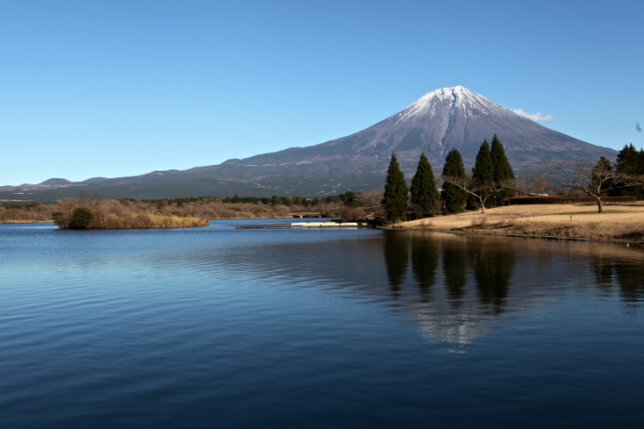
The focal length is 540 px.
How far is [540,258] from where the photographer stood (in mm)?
33940

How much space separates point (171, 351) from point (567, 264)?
2448cm

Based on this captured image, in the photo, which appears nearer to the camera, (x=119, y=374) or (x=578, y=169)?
(x=119, y=374)

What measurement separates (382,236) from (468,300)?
153 ft

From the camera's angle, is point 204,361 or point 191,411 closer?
point 191,411

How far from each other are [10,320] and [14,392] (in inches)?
318

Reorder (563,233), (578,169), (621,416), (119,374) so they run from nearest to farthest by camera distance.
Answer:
(621,416)
(119,374)
(563,233)
(578,169)

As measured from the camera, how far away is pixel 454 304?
61.4 ft

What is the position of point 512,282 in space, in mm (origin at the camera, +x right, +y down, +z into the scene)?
(8509, 3018, 23835)

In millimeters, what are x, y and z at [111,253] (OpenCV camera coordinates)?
(-17109, 3225, 43737)

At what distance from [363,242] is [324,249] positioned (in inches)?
391

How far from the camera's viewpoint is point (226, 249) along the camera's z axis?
1873 inches

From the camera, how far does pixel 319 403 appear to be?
9359mm

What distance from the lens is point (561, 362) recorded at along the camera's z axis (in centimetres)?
1150

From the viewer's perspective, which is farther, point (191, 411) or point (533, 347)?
point (533, 347)

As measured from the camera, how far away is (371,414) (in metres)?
8.81

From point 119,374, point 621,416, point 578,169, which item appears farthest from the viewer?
point 578,169

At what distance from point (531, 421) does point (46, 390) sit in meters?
8.84

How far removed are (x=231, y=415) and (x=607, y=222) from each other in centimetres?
5327

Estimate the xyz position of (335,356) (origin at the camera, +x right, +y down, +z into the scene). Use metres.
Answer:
(0.31, 3.25, 12.25)

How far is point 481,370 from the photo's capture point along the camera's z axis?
11009 millimetres

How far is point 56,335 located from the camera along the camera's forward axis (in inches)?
593

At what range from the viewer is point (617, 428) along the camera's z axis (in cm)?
822
